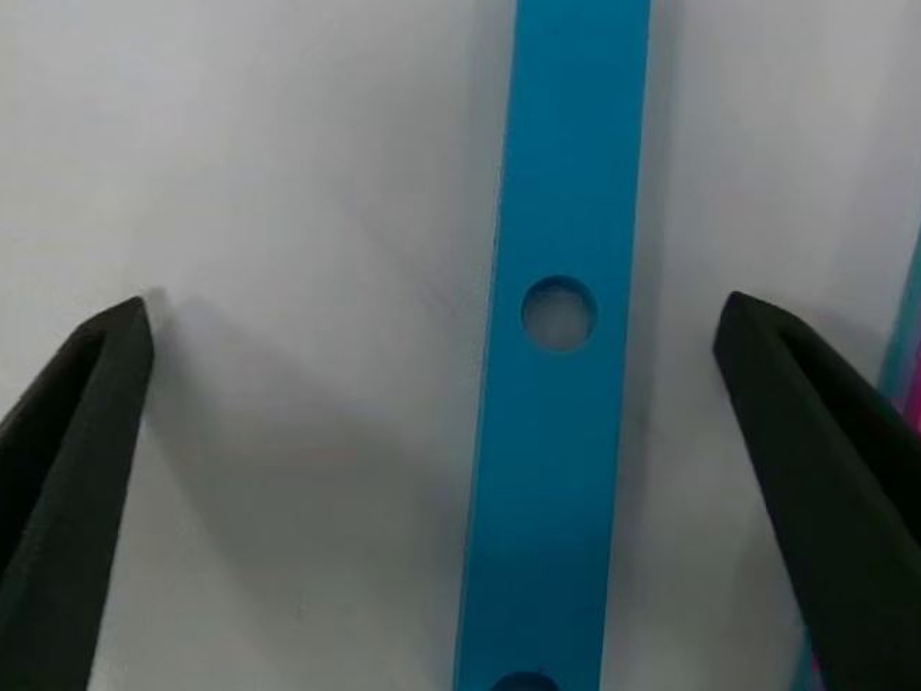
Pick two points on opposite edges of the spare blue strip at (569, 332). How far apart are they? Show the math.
Physical span ≈ 1.8 cm
Opposite edges: (487, 325), (626, 338)
Apparent span = √((626 − 487)² + (338 − 325)²) = 140 px
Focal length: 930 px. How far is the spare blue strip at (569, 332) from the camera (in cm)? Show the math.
Distance from the camera = focal length × physical span / apparent span = 930 × 1.8 / 140 = 12.0 cm
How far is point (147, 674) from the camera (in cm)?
12.4
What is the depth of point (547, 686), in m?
0.121
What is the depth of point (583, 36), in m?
0.123
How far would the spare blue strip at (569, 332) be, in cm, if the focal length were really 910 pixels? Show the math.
Distance from the camera = focal length × physical span / apparent span = 910 × 1.8 / 140 = 11.7 cm
